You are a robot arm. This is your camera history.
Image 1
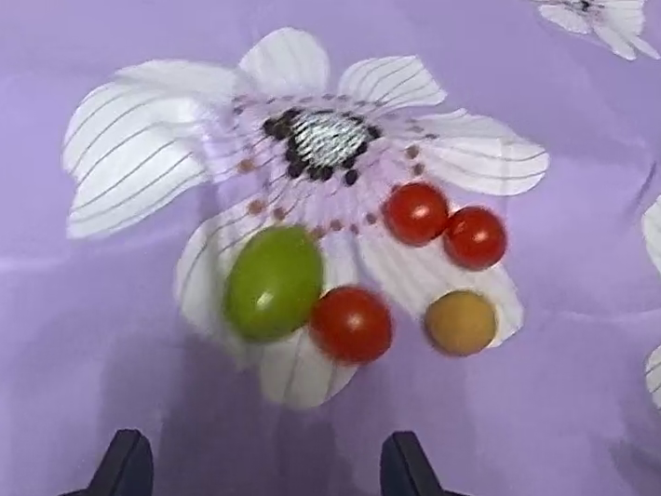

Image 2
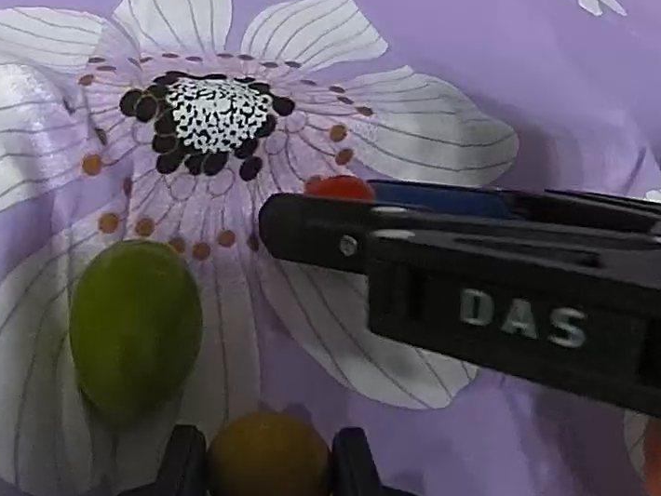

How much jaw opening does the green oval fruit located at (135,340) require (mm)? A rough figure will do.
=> 32
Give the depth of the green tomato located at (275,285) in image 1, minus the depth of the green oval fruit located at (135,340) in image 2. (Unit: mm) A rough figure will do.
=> 64
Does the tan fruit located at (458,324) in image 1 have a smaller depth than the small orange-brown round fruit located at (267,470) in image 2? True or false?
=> false
